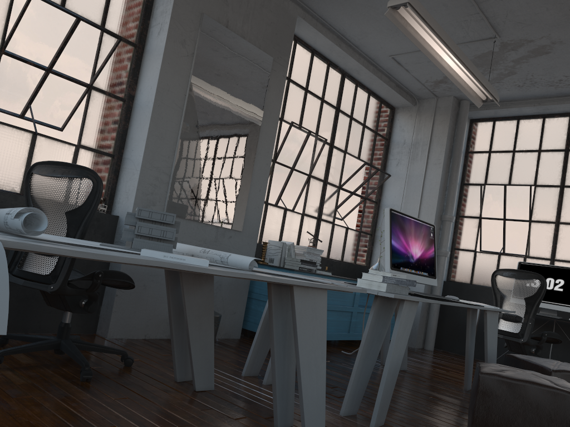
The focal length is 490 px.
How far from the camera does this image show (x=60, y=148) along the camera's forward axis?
3.54 m

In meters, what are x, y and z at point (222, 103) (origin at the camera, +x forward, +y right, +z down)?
(4.18, -0.53, -1.05)

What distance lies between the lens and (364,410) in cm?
285

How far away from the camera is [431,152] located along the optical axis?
644 centimetres

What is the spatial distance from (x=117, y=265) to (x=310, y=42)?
10.6 feet

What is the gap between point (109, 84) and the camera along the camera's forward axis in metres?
3.77

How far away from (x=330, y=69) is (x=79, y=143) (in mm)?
3224

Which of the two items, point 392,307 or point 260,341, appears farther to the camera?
point 260,341

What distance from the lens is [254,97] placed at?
14.6ft

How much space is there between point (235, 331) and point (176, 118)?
1.97 metres

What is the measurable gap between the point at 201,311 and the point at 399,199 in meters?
4.53

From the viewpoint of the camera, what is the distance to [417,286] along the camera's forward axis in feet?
20.5

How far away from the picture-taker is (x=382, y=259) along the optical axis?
261 inches

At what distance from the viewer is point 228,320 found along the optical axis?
4.46 meters

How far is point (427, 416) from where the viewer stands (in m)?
2.97

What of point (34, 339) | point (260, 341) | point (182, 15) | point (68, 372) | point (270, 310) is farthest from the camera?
point (182, 15)

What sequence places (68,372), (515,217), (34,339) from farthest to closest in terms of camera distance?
(515,217)
(34,339)
(68,372)

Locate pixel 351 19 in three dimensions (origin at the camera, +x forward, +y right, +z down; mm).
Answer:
(4916, 663, -2070)

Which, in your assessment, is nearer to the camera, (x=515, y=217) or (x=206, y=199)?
(x=206, y=199)

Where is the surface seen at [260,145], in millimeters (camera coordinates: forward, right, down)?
(4580, -230, -761)

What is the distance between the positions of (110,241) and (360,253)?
3.70m

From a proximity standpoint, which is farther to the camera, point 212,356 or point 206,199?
point 206,199

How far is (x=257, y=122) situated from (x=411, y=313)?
8.01ft
